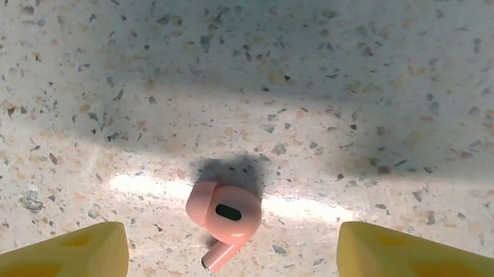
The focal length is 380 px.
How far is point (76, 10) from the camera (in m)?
0.099
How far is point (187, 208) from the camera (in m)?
0.106
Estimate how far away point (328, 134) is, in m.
0.103
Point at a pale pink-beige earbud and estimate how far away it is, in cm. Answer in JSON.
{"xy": [228, 211], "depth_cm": 10.1}
